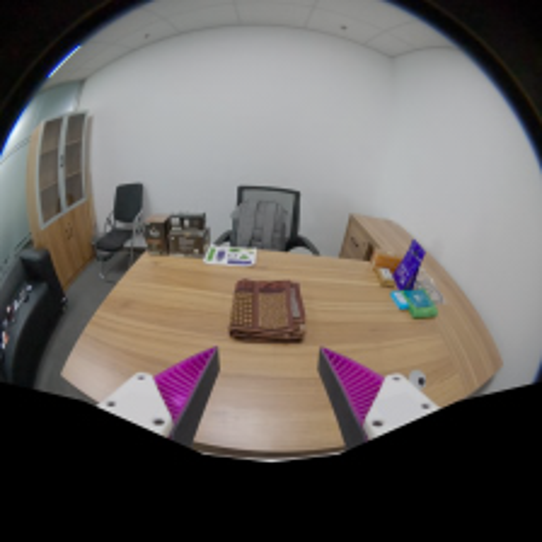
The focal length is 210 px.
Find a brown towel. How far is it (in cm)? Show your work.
Pixel: (260, 310)
Edges: (233, 309), (303, 309)
Size in pixels = 303 - 233 = 70 px
Real size ≈ 18.4 cm
Depth = focal length · real size / size in pixels = 210 · 18.4 / 70 = 55.2 cm
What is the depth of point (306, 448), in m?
0.277
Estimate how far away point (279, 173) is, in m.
1.710
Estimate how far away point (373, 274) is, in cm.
80.6
